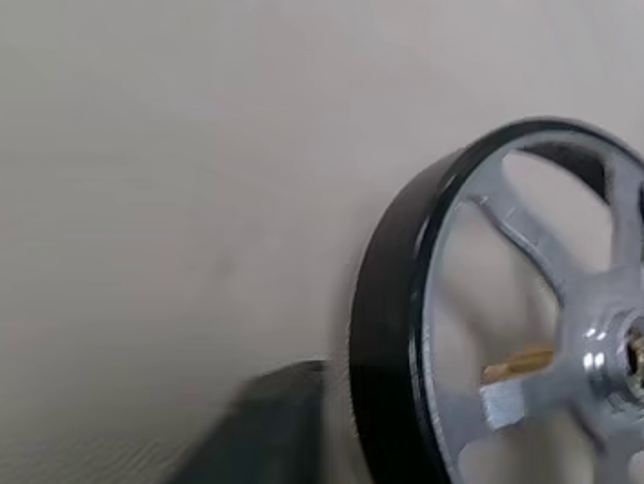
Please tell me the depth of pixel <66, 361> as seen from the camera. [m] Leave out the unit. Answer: 0.092
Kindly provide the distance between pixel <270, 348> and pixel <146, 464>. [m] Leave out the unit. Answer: 0.024
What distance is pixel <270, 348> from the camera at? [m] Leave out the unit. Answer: 0.105
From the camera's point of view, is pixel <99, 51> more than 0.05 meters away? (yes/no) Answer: Yes.
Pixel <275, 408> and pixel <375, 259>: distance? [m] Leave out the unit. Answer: 0.037
